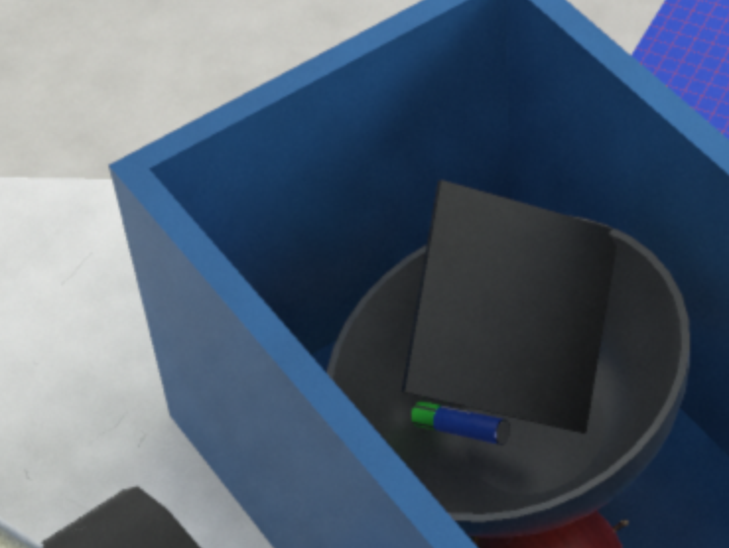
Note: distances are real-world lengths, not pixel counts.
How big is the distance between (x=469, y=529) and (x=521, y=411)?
57 mm

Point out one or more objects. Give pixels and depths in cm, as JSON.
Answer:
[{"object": "tile", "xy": [511, 308], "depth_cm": 78.5}, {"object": "battery", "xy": [462, 422], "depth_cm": 81.1}]

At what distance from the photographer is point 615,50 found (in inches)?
32.33

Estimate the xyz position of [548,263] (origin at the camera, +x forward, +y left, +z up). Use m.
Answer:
(0.794, -0.073, 0.004)

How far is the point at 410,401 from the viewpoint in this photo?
0.836m

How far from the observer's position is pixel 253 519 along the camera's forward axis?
0.885 meters

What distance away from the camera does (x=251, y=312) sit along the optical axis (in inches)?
29.36

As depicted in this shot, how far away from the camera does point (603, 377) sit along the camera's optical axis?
32.59 inches

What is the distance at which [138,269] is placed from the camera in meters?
0.841

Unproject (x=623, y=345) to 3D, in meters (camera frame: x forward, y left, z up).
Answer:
(0.823, -0.106, -0.029)

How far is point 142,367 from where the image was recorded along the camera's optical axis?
3.118 ft

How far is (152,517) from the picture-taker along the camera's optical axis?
573mm

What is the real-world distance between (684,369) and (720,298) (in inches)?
3.19
